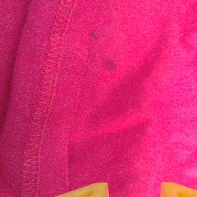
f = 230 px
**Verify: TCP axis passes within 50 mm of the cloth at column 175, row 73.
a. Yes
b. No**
a. Yes

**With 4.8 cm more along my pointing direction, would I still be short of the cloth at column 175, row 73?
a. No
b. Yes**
b. Yes

